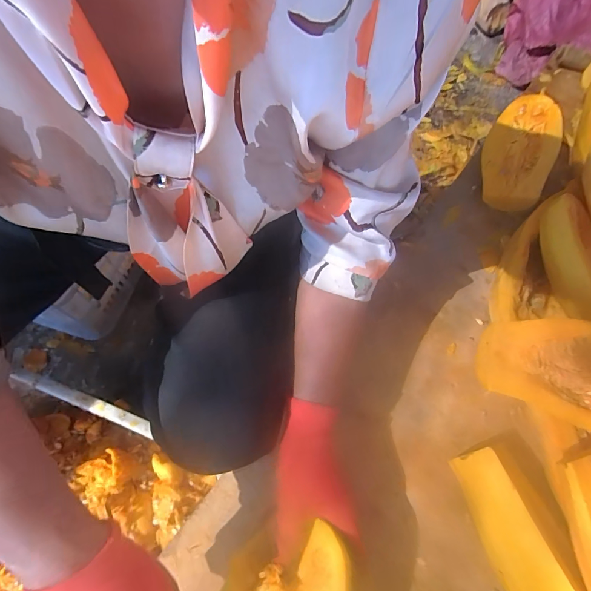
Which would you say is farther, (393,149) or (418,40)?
(393,149)

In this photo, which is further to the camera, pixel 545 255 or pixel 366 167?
pixel 545 255

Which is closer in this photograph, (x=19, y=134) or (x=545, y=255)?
(x=19, y=134)

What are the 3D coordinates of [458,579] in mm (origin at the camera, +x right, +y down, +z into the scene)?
(163, 285, 346)

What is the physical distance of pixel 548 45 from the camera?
95.4 centimetres

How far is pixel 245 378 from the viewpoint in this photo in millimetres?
305

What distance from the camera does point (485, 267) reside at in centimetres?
51.2

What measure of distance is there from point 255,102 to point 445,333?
371mm

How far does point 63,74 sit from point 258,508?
0.381m

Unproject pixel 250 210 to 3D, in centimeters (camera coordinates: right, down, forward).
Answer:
(-3.6, -6.8, 29.0)

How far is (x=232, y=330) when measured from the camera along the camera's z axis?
31.8cm

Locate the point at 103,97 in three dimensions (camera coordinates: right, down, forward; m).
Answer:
(-0.088, -0.091, 0.169)

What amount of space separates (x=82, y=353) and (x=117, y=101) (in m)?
0.699

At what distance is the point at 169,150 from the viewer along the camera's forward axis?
20.4 cm

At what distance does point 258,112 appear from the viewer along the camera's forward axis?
23.2cm

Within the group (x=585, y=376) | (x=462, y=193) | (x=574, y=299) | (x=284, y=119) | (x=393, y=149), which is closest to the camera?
(x=284, y=119)

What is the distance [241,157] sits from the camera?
10.13 inches

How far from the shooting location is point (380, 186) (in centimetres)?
29.2

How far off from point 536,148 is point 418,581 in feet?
1.912

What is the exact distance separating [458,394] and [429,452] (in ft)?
0.265

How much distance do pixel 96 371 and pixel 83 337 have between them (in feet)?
0.265

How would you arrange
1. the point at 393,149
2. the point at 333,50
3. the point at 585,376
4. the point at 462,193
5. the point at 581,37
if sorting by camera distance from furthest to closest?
the point at 581,37 > the point at 462,193 > the point at 585,376 > the point at 393,149 > the point at 333,50

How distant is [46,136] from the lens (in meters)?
0.193
